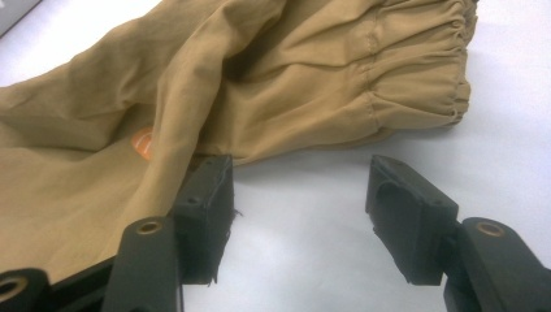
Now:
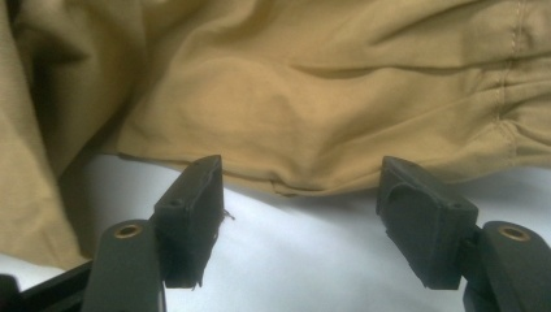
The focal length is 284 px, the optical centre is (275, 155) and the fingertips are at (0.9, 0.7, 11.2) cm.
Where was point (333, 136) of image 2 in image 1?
[254, 114]
